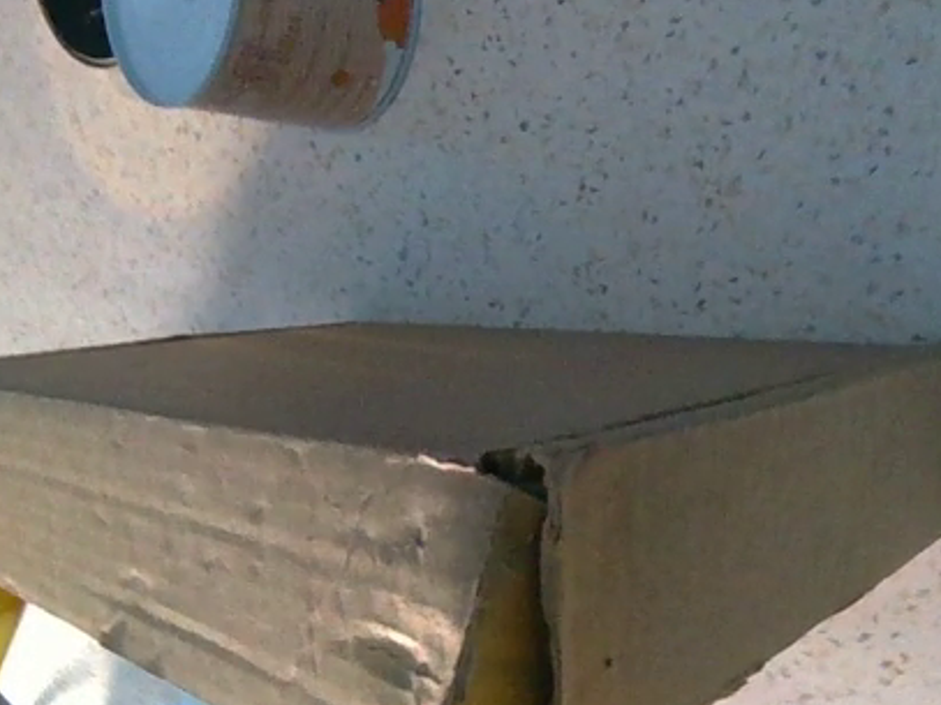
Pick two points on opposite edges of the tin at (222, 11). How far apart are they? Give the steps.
Physical size ≈ 9.6 cm
Opposite edges: (102, 11), (419, 11)
Apparent size = 419 - 102 = 317 px
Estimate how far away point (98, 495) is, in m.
0.14
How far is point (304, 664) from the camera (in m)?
0.11
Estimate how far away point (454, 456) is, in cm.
9.1
